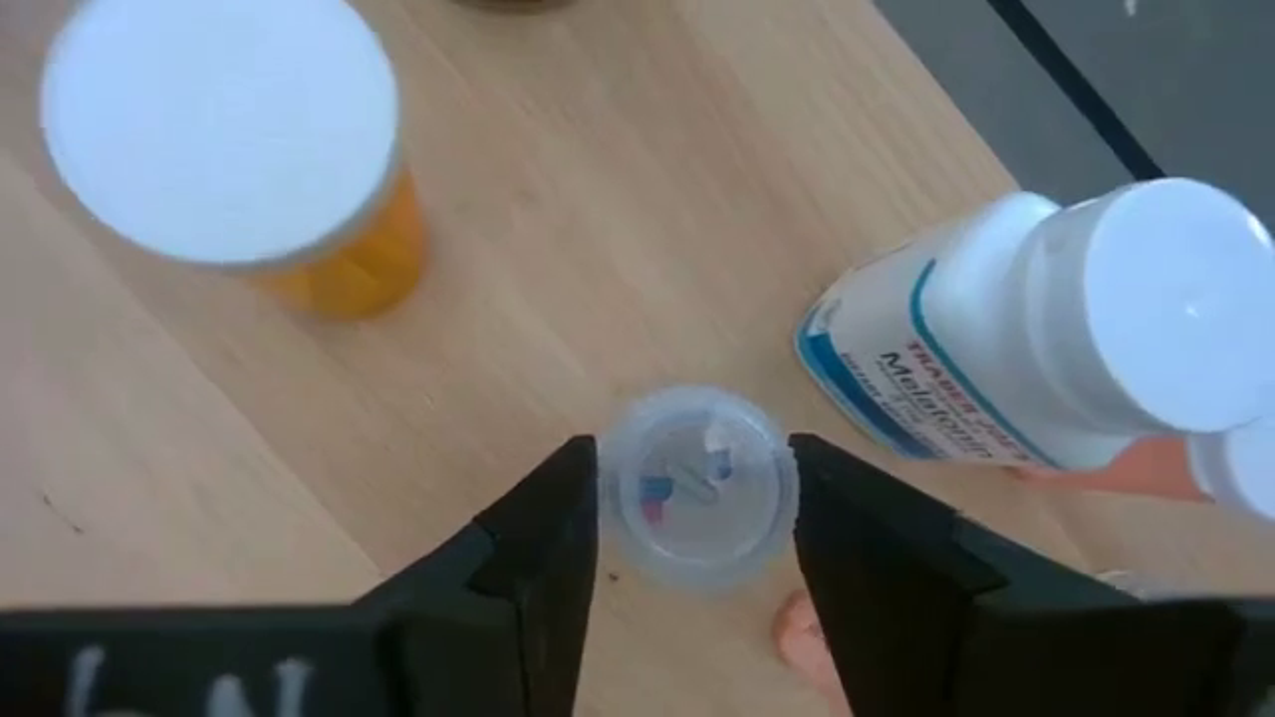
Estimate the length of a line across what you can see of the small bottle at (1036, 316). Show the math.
True span ≈ 4.7 cm
Edges: (1025, 195), (1051, 466)
Span in the image = √((1051 - 1025)² + (466 - 195)²) = 272 px
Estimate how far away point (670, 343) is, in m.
0.164
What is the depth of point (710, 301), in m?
0.167
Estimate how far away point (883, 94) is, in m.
0.183
